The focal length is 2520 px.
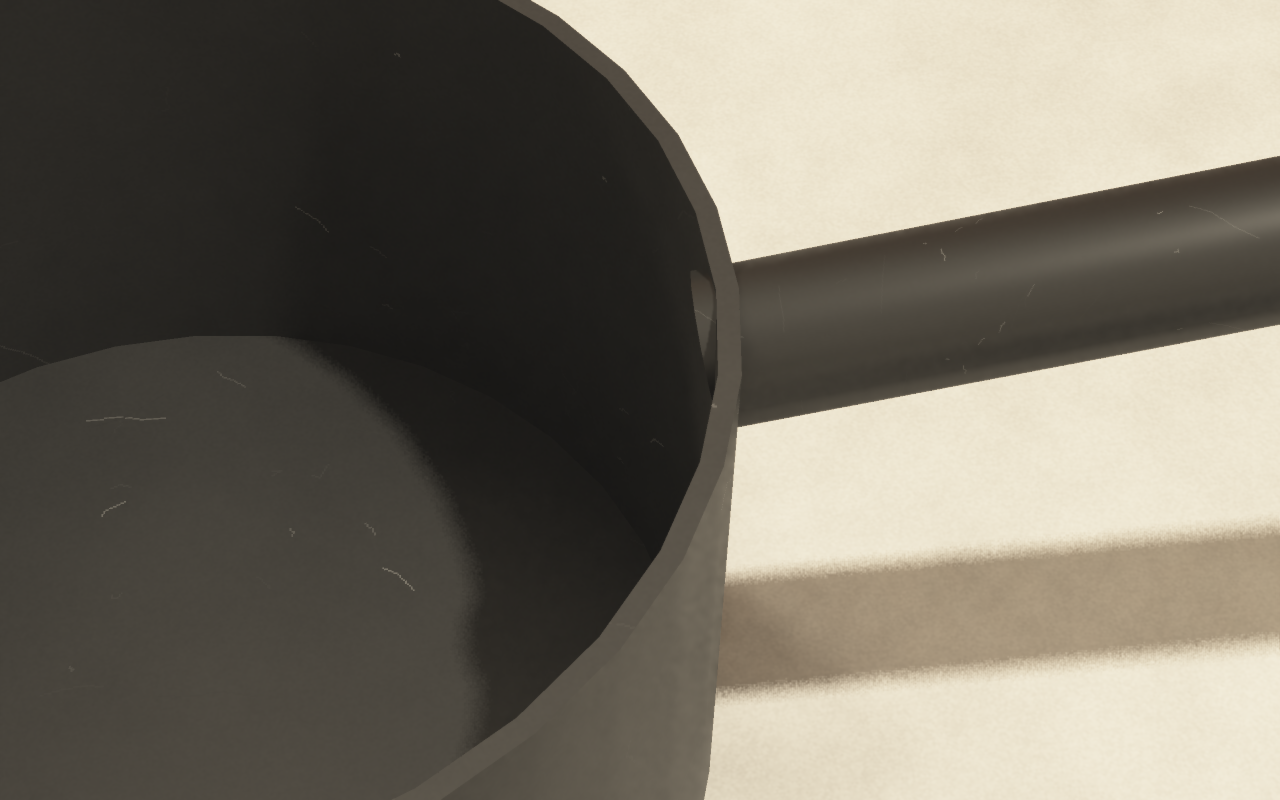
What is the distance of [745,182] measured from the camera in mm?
472

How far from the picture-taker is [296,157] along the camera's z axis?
0.408 m

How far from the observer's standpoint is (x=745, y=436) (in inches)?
17.03

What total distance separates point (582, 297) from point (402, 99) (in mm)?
41

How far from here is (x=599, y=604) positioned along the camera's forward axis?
40.5 cm

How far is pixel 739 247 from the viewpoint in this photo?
461 millimetres

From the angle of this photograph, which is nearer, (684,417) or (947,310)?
(947,310)

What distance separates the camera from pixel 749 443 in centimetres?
43.1

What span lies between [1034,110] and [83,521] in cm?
19.6

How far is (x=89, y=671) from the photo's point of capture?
39.7 cm

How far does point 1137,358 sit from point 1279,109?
0.072 m

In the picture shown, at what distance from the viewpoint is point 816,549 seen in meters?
0.417

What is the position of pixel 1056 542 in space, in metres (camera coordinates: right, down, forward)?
(0.069, 0.024, 0.418)

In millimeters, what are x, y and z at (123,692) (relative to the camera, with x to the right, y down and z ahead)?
(-81, 46, 395)

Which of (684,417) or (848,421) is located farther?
(848,421)

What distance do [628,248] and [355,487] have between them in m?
0.078

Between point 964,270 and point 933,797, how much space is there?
0.101 m

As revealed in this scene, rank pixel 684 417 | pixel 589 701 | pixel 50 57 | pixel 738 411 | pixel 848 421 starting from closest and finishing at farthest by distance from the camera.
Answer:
pixel 589 701 < pixel 738 411 < pixel 684 417 < pixel 50 57 < pixel 848 421

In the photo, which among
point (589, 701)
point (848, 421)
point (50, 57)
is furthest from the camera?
point (848, 421)

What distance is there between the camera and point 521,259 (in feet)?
1.312

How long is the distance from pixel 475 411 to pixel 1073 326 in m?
0.138

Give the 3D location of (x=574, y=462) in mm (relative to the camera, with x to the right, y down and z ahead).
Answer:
(-11, 11, 424)
